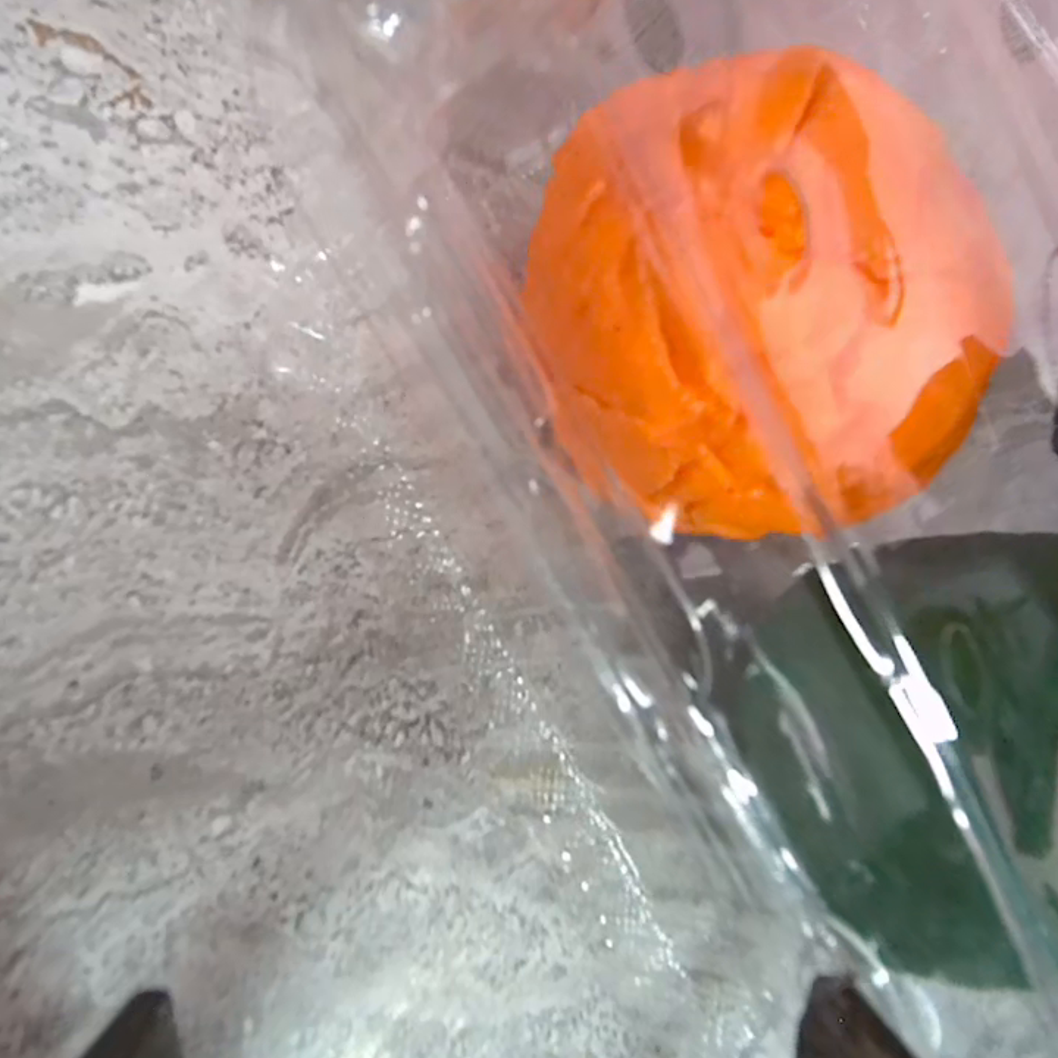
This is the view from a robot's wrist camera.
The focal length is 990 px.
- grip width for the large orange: 6.9 cm
